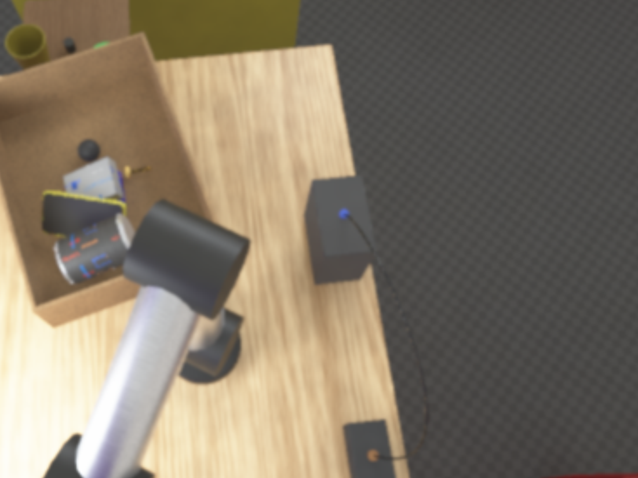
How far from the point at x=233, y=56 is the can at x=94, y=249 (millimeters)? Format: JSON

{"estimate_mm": 484}

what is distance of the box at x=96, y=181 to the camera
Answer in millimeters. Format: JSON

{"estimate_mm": 1118}

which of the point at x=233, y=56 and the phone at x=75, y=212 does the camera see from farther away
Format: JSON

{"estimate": "point at x=233, y=56"}

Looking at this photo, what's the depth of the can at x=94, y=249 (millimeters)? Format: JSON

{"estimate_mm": 1023}

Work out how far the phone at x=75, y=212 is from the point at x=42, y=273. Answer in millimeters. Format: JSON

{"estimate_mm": 124}

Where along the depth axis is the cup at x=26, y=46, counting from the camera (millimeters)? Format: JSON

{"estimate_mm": 1234}

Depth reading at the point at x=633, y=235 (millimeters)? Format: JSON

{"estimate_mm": 2094}

